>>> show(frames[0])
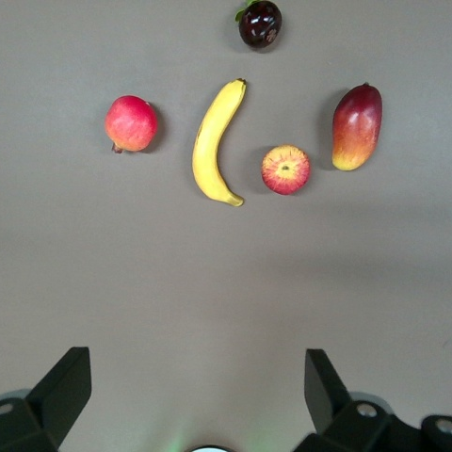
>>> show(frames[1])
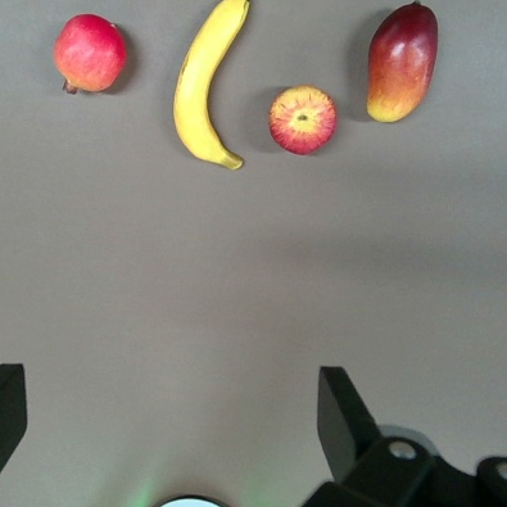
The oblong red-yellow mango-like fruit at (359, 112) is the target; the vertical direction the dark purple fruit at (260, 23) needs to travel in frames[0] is down.
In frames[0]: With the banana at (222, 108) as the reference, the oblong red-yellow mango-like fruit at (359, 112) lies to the right in the picture.
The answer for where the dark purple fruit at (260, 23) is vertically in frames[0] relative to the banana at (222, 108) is up.
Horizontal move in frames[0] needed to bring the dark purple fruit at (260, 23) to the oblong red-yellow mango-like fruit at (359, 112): right.
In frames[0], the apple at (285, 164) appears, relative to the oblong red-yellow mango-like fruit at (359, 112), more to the left.
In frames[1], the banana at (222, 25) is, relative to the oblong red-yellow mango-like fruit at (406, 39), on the left.
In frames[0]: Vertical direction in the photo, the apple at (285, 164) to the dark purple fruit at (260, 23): up.
